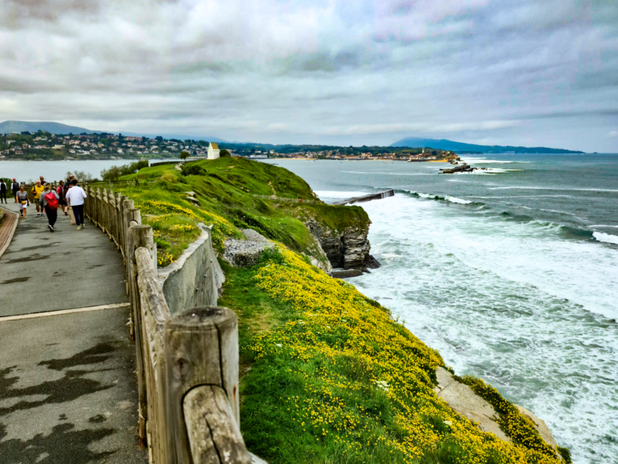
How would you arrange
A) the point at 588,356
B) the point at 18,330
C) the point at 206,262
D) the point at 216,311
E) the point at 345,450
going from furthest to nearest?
the point at 588,356 > the point at 206,262 > the point at 18,330 > the point at 345,450 > the point at 216,311

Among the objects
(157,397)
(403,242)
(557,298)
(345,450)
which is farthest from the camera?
(403,242)

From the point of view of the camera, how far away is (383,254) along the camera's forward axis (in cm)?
4078

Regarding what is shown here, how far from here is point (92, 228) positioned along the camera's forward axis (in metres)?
19.3

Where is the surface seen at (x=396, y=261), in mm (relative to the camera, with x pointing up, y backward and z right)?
(-2864, -37495, 8345)

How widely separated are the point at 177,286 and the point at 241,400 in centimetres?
257

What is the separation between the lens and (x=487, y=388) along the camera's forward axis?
12317 millimetres

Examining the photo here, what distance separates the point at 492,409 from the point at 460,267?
23.7m

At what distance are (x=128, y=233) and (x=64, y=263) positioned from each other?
8.56 m

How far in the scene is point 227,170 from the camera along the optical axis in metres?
74.3

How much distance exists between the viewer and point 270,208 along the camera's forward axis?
44940 mm

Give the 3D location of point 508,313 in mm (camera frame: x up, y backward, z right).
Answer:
(-4917, -23634, 12036)

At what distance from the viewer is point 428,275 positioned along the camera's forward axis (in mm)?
31635

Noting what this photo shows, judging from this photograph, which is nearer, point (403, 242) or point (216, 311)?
point (216, 311)

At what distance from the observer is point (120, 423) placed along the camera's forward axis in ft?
18.2

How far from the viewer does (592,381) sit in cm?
1671

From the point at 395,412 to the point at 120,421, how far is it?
5.39 m

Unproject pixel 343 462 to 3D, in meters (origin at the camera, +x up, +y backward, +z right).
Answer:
(-3.62, -6.17, 0.55)

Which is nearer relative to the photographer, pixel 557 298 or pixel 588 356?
pixel 588 356

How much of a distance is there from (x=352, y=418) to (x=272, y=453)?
1866mm

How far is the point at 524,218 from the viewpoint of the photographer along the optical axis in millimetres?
57391

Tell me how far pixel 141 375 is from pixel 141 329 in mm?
746

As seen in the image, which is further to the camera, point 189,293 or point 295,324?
point 295,324
